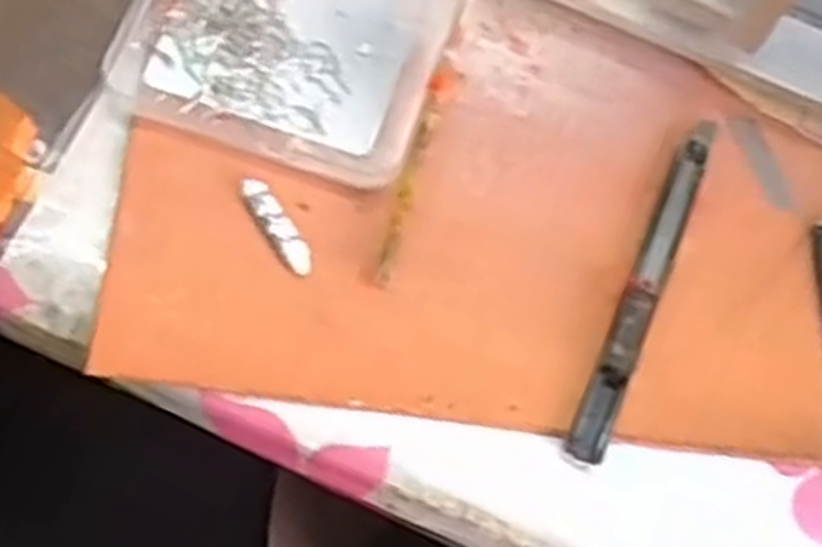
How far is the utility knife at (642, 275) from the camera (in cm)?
36.8
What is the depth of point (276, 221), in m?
0.36
